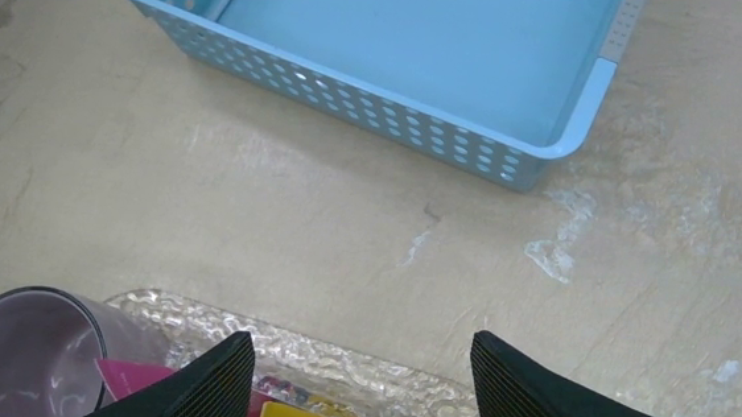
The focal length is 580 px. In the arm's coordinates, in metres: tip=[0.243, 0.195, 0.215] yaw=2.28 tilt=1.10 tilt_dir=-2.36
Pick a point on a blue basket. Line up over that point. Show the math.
Blue basket: at (421, 0)
Where the gripper would land: (414, 380)
Offset right in the image ≈ 0.016 m
Offset up in the image ≈ 0.262 m
Image right, in the arm's axes = (cos(yaw), sin(yaw)) = (cos(2.28), sin(2.28)) = (-0.651, 0.759)
Image up, in the arm's axes = (-sin(yaw), cos(yaw)) = (-0.759, -0.651)
Move = offset right * image right + offset up * image up = 0.016 * (-0.651, 0.759) + 0.262 * (-0.759, -0.651) = (-0.209, -0.158) m
New position = tip + move = (0.243, 0.195) + (-0.209, -0.158) = (0.034, 0.037) m
Distance to move = sqrt((-0.209)^2 + (-0.158)^2) = 0.262 m
Lined up before moving (within 0.02 m)? 0.262 >= 0.02, so no
